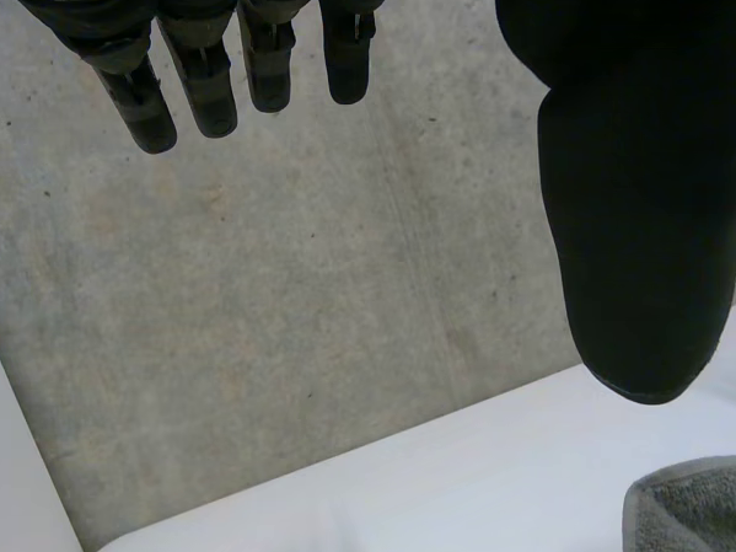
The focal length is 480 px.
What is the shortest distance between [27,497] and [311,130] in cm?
59.0

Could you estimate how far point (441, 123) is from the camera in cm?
69.6

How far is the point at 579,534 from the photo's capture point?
1.597ft

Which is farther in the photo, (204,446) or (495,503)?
(204,446)

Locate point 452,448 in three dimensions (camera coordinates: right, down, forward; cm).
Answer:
(11.6, 23.7, 65.7)

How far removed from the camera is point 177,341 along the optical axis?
654mm

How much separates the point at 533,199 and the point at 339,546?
1.789ft

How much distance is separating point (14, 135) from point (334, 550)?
63.5 centimetres

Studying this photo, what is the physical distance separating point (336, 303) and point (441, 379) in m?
0.200

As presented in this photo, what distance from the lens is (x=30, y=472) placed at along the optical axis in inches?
23.67

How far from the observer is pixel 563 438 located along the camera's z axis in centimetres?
62.0

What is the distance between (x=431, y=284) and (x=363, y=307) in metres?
0.108

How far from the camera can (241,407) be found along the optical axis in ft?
2.225

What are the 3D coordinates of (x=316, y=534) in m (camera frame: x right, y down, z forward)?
(-0.062, 0.311, 0.572)

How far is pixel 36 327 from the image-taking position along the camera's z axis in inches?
24.45

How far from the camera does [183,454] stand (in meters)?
0.669

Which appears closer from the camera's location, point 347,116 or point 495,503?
point 495,503

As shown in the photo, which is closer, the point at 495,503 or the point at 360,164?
the point at 495,503

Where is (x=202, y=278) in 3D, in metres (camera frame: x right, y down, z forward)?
(-0.225, 0.003, 0.653)

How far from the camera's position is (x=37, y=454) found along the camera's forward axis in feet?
2.040

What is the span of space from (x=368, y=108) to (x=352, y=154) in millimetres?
67
